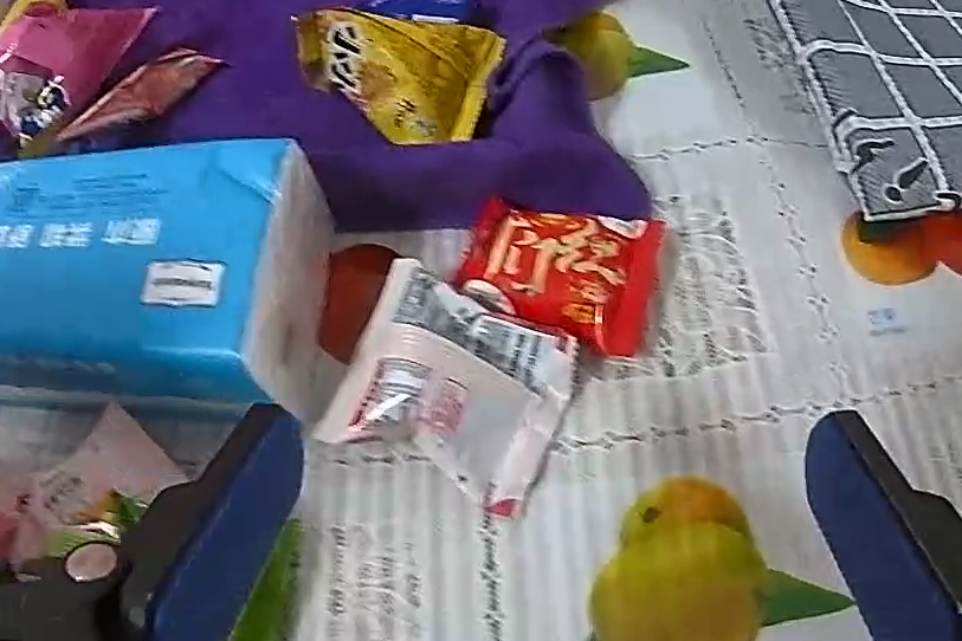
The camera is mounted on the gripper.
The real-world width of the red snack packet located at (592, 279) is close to 4.1 centimetres.
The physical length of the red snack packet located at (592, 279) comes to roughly 6.5 centimetres.
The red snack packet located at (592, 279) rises 2.2 centimetres from the work surface.
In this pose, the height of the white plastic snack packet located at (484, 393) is 2.7 centimetres.
